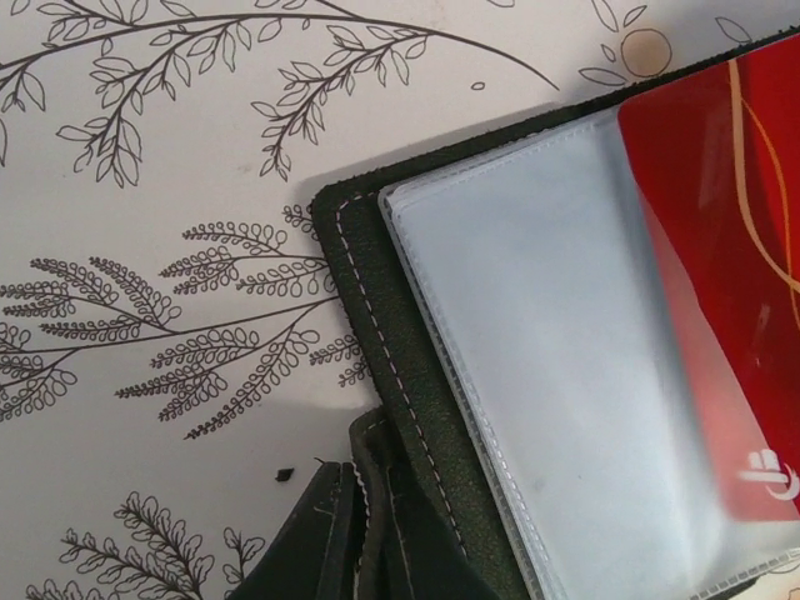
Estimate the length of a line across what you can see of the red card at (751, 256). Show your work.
True size ~ 8.4 cm
Endpoints: (751, 53), (751, 519)
Size in pixels = 519 - 53 = 466 px
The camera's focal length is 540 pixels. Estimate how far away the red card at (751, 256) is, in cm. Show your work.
Depth = focal length * true size / size in pixels = 540 * 8.4 / 466 = 9.7 cm
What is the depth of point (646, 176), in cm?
10.1
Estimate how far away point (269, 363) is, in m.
0.098
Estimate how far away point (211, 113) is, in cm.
9.8
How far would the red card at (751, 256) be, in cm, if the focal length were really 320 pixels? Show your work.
Depth = focal length * true size / size in pixels = 320 * 8.4 / 466 = 5.8 cm
